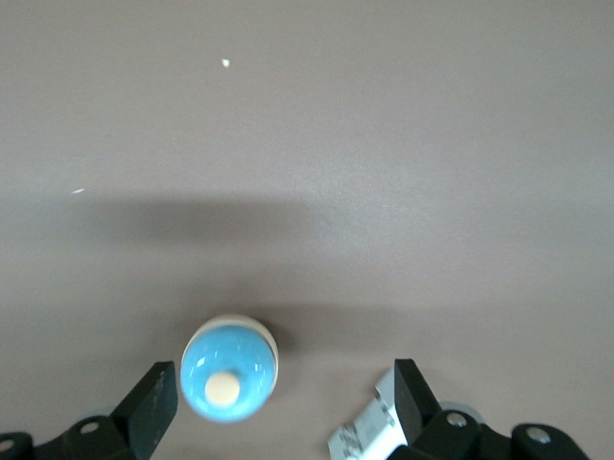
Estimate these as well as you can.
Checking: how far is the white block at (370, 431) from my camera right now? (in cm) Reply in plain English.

Approximately 23.8cm.

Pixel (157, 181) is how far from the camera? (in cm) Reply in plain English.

Its depth is about 24.4cm.

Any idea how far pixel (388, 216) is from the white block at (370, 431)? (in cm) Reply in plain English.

About 14.2cm, straight-line.

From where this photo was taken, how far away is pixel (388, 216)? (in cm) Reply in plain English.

I'd say 25.6cm.

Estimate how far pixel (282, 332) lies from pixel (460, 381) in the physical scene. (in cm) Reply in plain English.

My estimate is 13.3cm.

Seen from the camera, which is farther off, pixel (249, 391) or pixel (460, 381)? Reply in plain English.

That's pixel (460, 381).

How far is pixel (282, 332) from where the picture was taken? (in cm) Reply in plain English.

Roughly 25.5cm.

